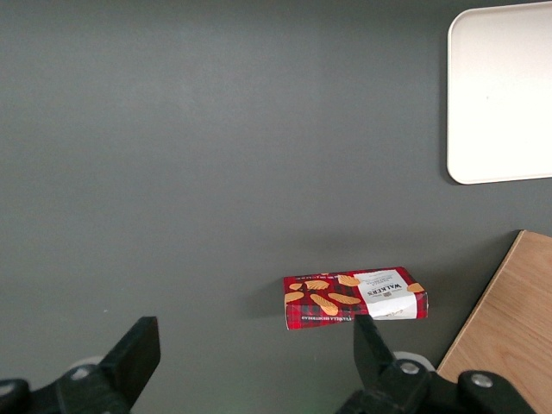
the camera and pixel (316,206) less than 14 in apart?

No

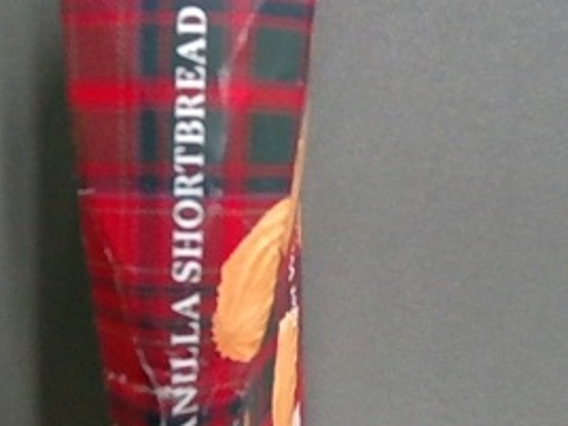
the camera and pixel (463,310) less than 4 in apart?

No

